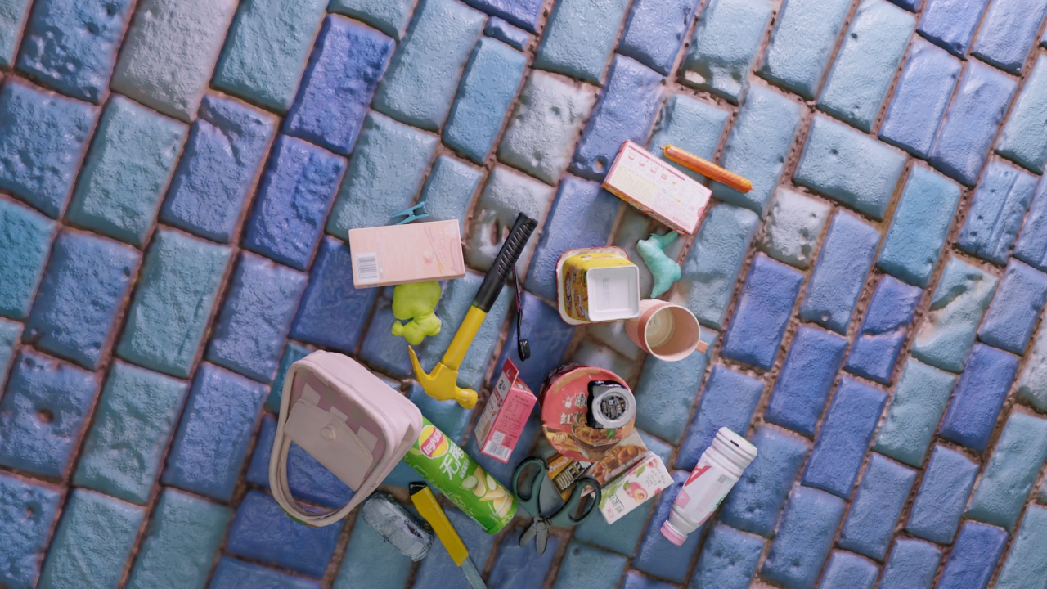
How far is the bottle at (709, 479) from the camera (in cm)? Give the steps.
Opposite edges: (741, 436), (670, 541)
True span across the view ≈ 20.0 cm
Span in pixels = √((741 − 670)² + (541 − 436)²) = 127 px
Focal length ≈ 750 px
Depth = focal length × true span / span in pixels = 750 × 20.0 / 127 = 118.1 cm
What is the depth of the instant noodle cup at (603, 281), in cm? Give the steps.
Opposite edges: (556, 285), (639, 285)
True span across the view ≈ 12.0 cm
Span in pixels = 639 − 556 = 83 px
Depth = focal length × true span / span in pixels = 750 × 12.0 / 83 = 108.4 cm
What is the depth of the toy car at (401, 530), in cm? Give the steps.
Opposite edges: (366, 499), (429, 550)
True span across the view ≈ 12.1 cm
Span in pixels = √((429 − 366)² + (550 − 499)²) = 81 px
Depth = focal length × true span / span in pixels = 750 × 12.1 / 81 = 112.0 cm
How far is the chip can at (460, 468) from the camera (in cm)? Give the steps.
Opposite edges: (416, 440), (509, 522)
True span across the view ≈ 18.2 cm
Span in pixels = √((509 − 416)² + (522 − 440)²) = 124 px
Depth = focal length × true span / span in pixels = 750 × 18.2 / 124 = 110.1 cm
